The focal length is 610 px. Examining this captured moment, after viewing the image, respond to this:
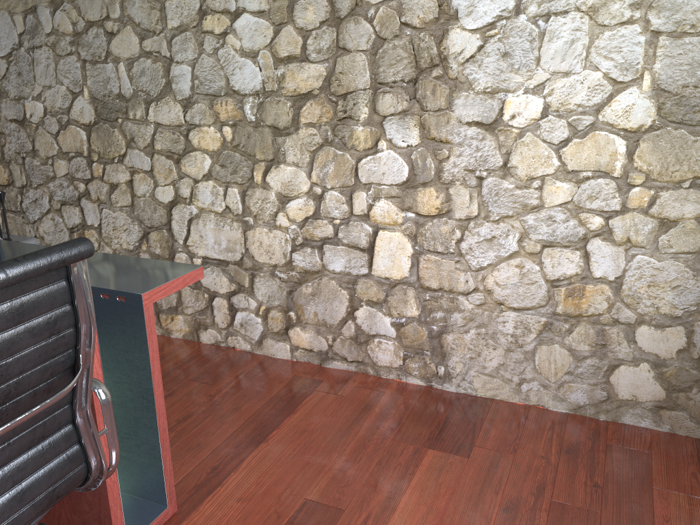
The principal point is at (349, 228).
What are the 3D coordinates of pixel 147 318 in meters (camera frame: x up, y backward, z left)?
(-0.25, -1.69, 0.57)

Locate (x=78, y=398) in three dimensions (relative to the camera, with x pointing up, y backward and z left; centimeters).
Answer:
(-35, -126, 56)

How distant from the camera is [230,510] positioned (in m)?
1.88

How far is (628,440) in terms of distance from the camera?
7.12 ft

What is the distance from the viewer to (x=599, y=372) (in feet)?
7.44

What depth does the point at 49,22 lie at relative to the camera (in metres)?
2.99

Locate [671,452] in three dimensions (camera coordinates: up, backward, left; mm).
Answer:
(-776, -2095, -1113)

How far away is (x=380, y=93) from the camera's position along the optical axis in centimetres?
236

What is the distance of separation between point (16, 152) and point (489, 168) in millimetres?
2590

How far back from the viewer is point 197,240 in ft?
9.61

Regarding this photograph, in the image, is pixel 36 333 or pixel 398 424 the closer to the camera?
pixel 36 333

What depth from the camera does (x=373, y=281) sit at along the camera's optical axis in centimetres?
258

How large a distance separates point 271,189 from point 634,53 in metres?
1.51

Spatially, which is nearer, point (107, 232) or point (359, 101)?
point (359, 101)

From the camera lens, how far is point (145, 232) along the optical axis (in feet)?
10.1

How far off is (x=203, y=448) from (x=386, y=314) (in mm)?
899

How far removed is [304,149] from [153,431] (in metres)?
1.28

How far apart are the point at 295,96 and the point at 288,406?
1.28 meters

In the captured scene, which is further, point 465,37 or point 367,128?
point 367,128

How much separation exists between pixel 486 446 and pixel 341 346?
0.81 meters

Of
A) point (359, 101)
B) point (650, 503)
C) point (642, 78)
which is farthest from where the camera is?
point (359, 101)

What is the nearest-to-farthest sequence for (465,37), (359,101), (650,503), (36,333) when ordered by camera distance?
(36,333), (650,503), (465,37), (359,101)

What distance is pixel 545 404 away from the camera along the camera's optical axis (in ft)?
7.83
